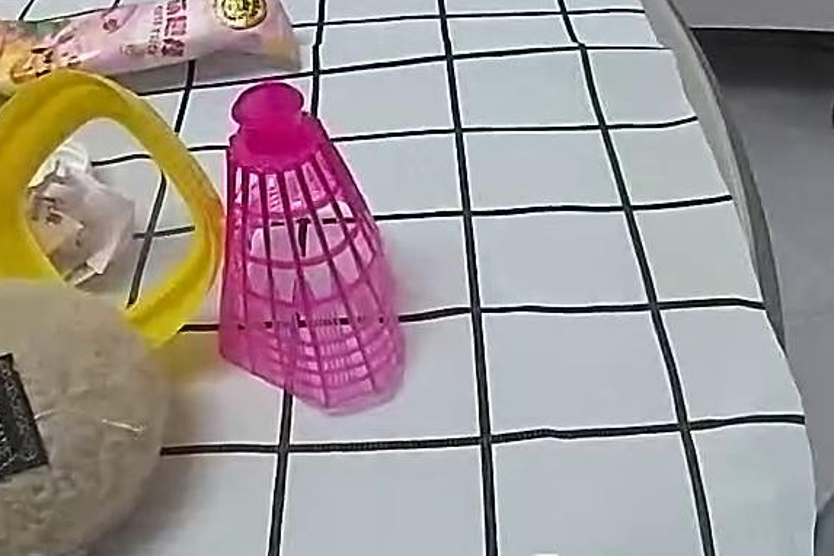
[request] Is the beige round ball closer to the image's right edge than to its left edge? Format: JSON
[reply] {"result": "no"}
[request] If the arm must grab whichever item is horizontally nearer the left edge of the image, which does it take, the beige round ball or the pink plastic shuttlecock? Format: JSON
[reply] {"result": "the beige round ball"}
